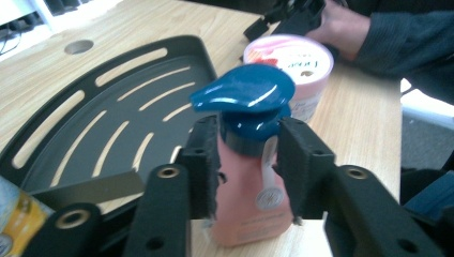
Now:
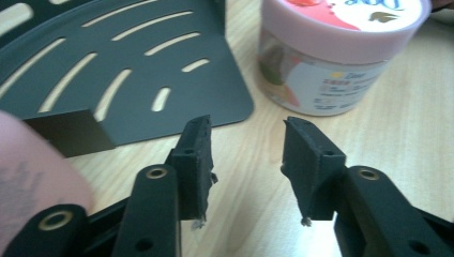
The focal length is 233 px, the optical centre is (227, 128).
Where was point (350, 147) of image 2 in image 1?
hidden
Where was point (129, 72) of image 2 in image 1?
[152, 134]
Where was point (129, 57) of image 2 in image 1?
[151, 123]
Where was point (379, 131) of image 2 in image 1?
hidden
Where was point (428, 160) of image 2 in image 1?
hidden
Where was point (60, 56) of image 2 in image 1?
[104, 125]
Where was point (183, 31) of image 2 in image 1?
[189, 100]
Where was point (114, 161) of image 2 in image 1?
hidden
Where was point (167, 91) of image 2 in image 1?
[179, 148]
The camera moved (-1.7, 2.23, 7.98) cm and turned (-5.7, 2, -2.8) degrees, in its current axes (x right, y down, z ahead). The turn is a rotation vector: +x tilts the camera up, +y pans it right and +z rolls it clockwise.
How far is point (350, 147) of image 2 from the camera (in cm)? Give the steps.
In image 1: hidden, so can't triangulate
Depth ≈ 15.9 cm
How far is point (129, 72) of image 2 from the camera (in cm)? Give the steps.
In image 1: (152, 134)
Lens distortion: small
Corrected for the turn = (152, 134) rotated by (5.7, -2, 2.8) degrees = (143, 107)
Disparity in y = 107 - 72 = 35 px
Pixels from centre = 107 - 128 = -21 px
Depth = (focal length * move down - pixels from centre * move ahead) / disparity = (233 * 2.23 - (-21) * 7.98) / 35 = (519.59 - (-167.58)) / 35 = 687.17 / 35 = 19.6 cm
